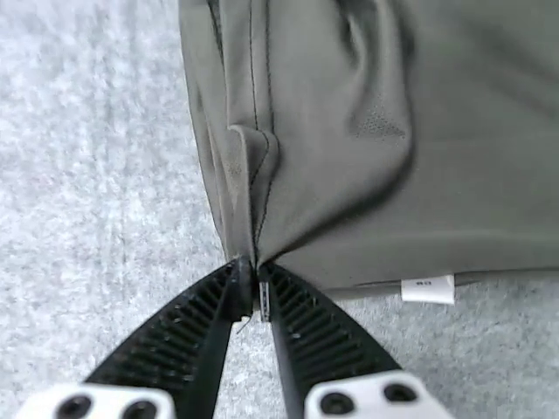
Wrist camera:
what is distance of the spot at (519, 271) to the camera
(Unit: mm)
about 169 millimeters

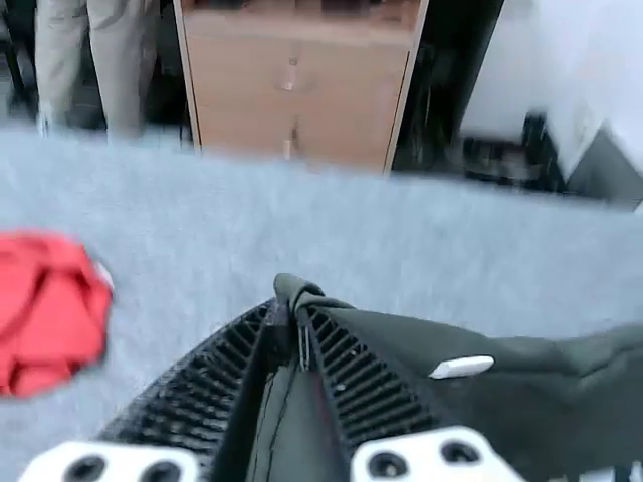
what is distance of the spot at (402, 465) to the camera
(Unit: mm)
about 72 millimeters

